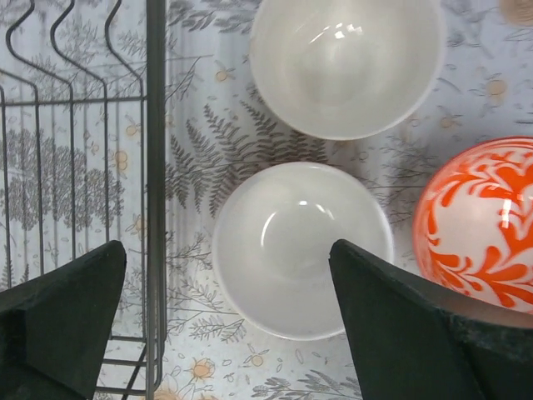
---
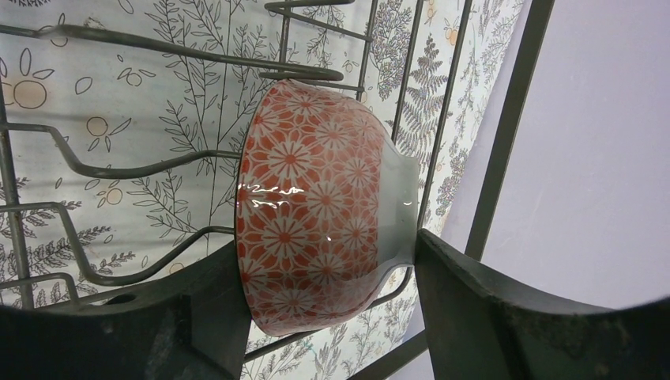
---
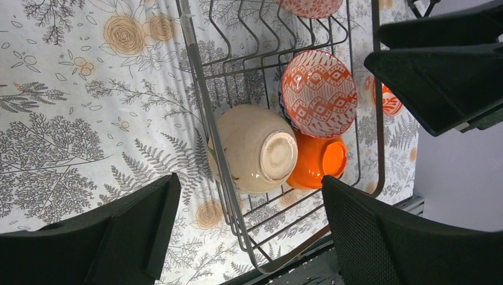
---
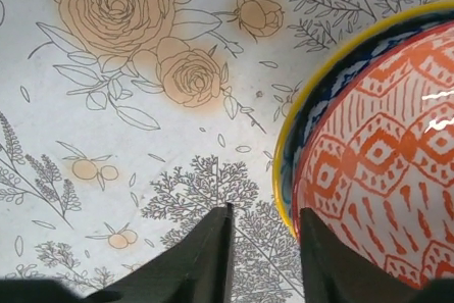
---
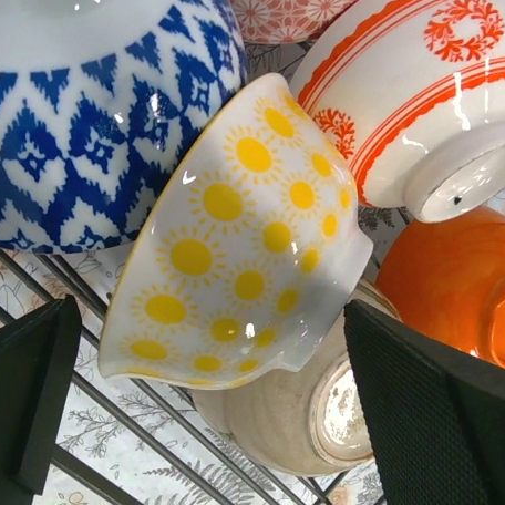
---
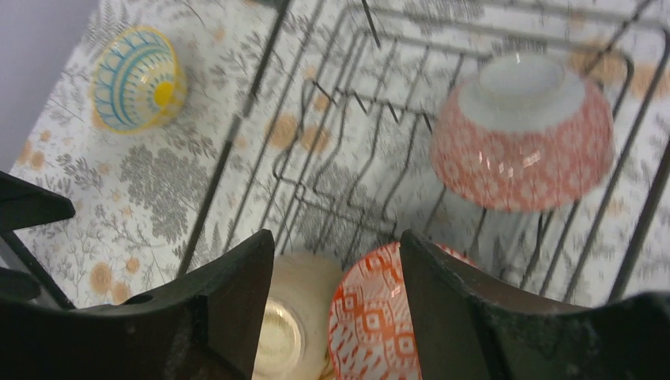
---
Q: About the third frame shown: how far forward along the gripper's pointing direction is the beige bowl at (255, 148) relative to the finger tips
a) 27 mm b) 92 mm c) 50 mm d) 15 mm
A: b
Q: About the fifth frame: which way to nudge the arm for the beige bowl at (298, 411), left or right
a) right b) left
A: a
